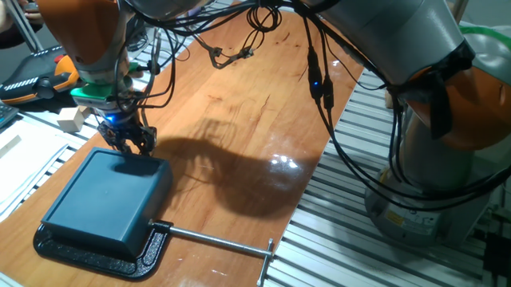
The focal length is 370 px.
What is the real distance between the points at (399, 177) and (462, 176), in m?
0.105
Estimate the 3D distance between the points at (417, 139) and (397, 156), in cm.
5.0
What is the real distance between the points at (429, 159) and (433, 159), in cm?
0.7
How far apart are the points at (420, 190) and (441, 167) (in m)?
0.056
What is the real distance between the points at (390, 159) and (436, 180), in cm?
9.2
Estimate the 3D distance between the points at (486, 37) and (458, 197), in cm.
28.1
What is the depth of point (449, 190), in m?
0.655
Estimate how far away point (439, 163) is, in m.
0.656
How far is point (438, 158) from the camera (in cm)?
65.8
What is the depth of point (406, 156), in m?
0.685
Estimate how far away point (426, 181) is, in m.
0.661
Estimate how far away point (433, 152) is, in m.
0.662
